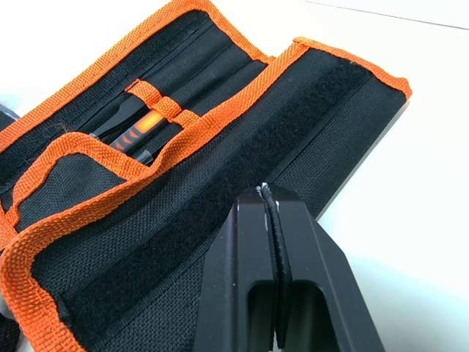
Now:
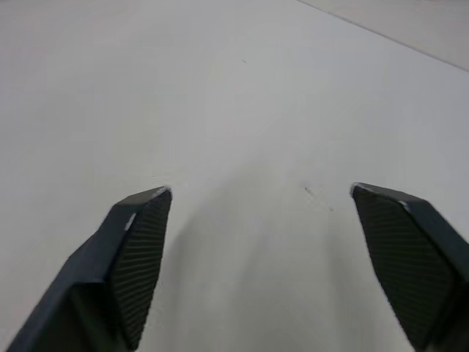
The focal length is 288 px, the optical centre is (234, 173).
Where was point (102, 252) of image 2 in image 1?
on the gripper
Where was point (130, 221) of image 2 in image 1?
on the gripper
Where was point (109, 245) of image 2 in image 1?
on the gripper
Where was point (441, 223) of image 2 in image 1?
on the gripper
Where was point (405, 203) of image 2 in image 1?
on the gripper
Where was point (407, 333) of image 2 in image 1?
on the gripper
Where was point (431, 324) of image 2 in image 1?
on the gripper
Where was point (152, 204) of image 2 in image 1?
on the gripper
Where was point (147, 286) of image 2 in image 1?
on the gripper
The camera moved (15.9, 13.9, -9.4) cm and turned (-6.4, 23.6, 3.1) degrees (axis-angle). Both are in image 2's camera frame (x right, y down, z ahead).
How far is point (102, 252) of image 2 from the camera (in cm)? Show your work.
Same point in image 1: it moves with the camera, so can't triangulate
Depth ≈ 5.9 cm
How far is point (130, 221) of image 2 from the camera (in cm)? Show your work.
Same point in image 1: it moves with the camera, so can't triangulate
Depth ≈ 6.7 cm
